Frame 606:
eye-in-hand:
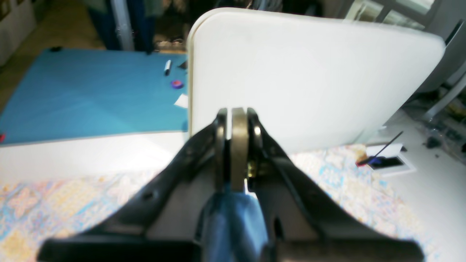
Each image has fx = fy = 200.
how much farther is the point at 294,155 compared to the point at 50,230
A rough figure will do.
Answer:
269 mm more distance.
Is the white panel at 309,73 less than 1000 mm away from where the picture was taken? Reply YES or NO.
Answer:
YES
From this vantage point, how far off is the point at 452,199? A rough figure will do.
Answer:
Depth: 682 mm.
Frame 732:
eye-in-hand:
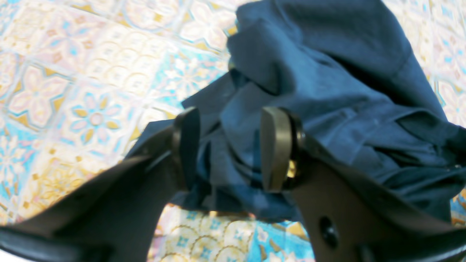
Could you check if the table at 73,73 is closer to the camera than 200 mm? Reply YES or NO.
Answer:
NO
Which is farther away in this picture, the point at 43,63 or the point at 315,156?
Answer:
I think the point at 43,63.
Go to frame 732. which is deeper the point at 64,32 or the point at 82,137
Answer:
The point at 64,32 is further.
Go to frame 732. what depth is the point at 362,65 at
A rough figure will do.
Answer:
Somewhere near 225 mm.
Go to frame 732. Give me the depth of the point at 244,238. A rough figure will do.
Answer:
It's roughly 215 mm from the lens.
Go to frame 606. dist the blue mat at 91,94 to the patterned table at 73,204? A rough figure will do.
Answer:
~520 mm
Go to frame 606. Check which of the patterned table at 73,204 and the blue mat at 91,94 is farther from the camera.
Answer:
It's the blue mat.
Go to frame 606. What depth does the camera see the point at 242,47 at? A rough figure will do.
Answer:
Estimated at 409 mm.
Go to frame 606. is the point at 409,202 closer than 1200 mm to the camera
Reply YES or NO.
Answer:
YES
